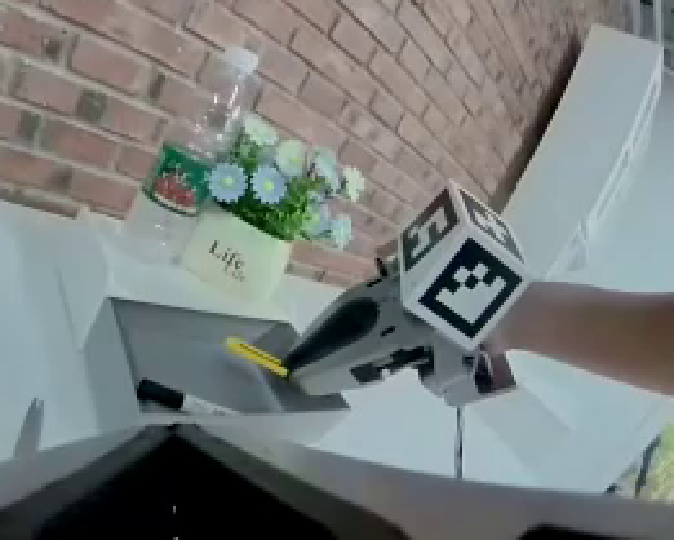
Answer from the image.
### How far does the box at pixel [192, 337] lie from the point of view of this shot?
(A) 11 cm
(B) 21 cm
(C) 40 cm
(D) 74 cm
C

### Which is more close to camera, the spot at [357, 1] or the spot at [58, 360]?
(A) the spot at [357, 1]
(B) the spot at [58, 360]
B

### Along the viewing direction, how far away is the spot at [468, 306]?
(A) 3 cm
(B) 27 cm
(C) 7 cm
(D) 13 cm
B

